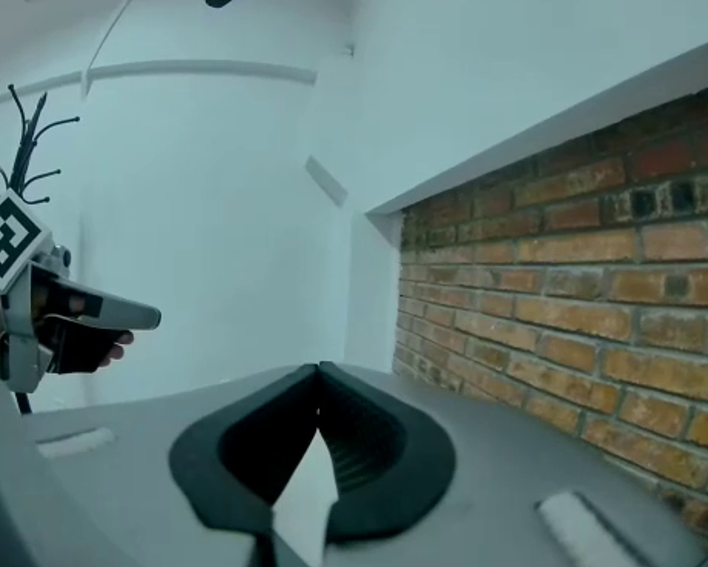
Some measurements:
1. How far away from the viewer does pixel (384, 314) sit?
92.6 centimeters
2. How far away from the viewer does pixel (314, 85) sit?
88.1 centimeters
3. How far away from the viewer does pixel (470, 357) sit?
57.2 centimeters
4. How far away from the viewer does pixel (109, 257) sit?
64.7 centimeters
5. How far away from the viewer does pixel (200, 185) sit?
76.4 centimeters
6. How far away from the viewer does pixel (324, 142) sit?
81.3 centimeters
